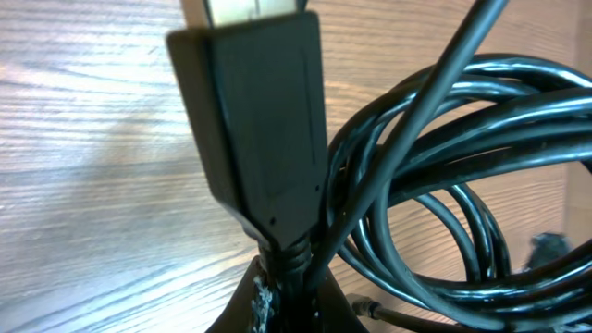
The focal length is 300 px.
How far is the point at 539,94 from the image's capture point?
8.8 cm

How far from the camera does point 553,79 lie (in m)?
0.093

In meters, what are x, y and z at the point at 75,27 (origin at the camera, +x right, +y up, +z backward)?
(-0.160, 0.101, -0.214)

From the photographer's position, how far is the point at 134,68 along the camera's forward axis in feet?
0.769

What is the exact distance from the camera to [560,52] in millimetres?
573

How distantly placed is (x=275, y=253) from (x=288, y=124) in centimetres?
3.4

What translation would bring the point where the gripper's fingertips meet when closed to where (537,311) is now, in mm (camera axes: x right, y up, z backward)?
(96, -23, -22)

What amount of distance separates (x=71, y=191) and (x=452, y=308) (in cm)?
25.4

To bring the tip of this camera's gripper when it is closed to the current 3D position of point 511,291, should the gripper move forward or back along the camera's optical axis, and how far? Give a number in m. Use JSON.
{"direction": "forward", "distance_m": 0.026}

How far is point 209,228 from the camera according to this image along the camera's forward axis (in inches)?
10.82

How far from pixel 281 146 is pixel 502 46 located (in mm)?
565

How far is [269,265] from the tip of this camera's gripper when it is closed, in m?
0.020

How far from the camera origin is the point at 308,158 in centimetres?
7.2

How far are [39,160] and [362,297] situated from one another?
356 millimetres

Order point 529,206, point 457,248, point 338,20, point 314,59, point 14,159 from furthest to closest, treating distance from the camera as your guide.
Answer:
point 529,206, point 457,248, point 338,20, point 14,159, point 314,59

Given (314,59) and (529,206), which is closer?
(314,59)

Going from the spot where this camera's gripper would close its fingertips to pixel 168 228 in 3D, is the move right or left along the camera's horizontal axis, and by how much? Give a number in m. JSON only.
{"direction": "left", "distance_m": 0.109}

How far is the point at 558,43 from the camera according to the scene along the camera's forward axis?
0.566 m

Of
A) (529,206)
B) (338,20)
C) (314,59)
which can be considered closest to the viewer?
(314,59)

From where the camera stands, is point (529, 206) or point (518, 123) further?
point (529, 206)

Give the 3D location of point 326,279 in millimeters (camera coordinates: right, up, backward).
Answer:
(7, -29, -76)

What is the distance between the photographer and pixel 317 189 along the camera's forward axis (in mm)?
77

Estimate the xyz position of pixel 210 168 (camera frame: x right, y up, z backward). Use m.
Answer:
(-0.019, 0.000, -0.065)

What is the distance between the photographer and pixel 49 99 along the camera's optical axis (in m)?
0.211

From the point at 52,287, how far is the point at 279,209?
24.8 cm

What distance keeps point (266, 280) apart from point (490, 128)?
80 mm

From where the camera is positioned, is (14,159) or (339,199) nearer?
(339,199)
